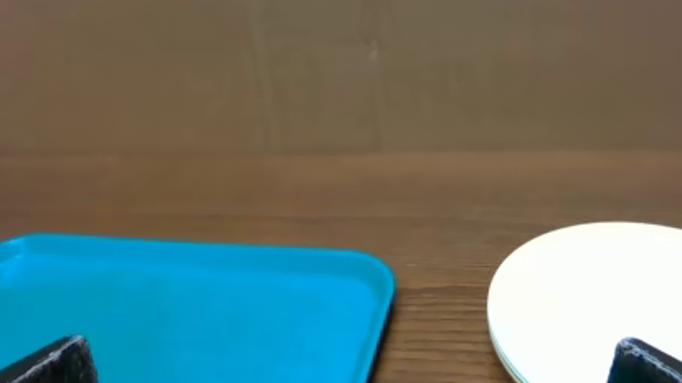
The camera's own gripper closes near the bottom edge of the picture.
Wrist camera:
Prompt: from the fingertips, is the tray at (139, 337) under 500 millimeters away
Options: No | Yes
Response: Yes

